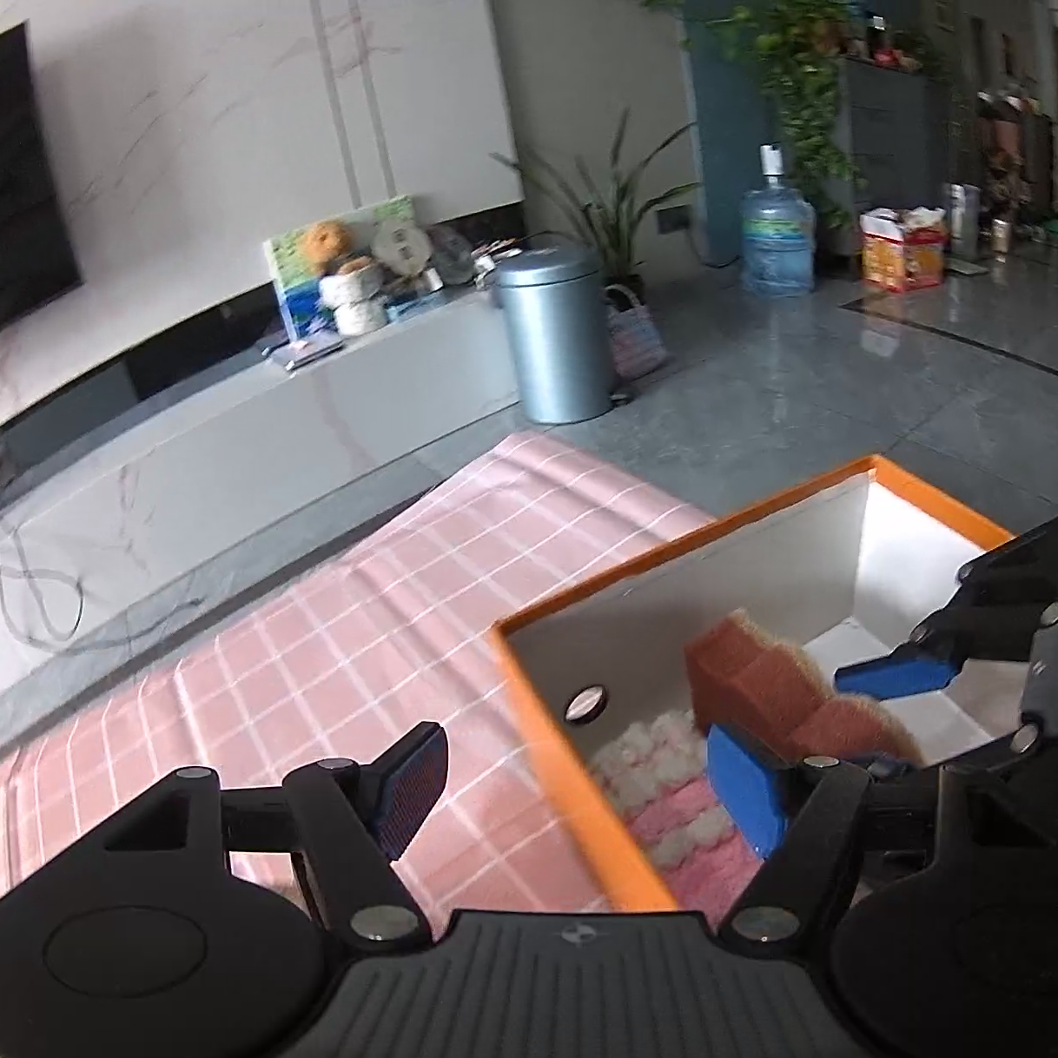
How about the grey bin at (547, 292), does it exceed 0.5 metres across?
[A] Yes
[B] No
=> B
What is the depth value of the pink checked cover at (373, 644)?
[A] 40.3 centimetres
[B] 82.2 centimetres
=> A
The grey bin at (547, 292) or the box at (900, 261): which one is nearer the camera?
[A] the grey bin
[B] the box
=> A
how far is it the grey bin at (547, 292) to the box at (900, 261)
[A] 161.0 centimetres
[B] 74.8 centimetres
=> A
